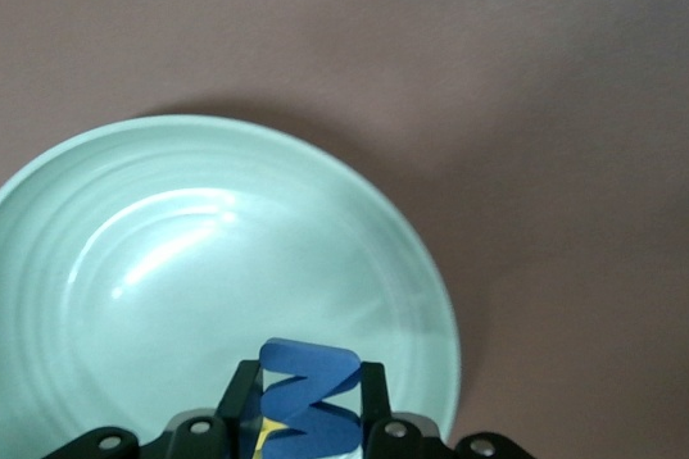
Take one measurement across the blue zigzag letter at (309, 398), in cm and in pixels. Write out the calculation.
True size ~ 3.3 cm
Edge pixels: (309, 344), (311, 458)
Size in pixels = sqrt((311 - 309)**2 + (458 - 344)**2) = 114 px
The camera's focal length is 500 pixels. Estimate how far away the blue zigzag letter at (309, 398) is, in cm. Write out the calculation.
Depth = focal length * true size / size in pixels = 500 * 3.3 / 114 = 14.5 cm
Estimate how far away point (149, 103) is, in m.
0.196
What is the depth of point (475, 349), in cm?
21.5
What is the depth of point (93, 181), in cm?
19.3
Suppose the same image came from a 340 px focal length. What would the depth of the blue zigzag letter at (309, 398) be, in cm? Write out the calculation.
Depth = focal length * true size / size in pixels = 340 * 3.3 / 114 = 9.8 cm
